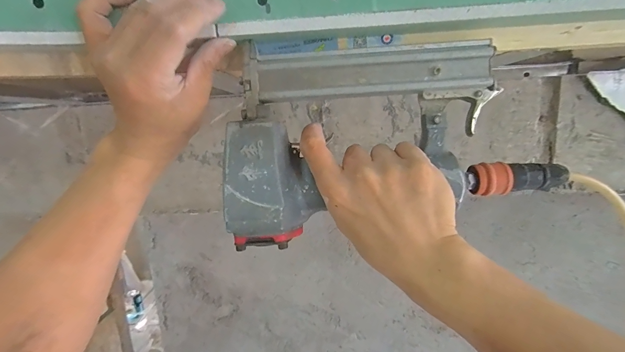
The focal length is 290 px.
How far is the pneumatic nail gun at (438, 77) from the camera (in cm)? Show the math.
Endpoints: (226, 132), (475, 132)
True span ≈ 21.2 cm
Span in pixels = 475 - 226 = 249 px
Distance from the camera = focal length × true span / span in pixels = 290 × 21.2 / 249 = 24.7 cm
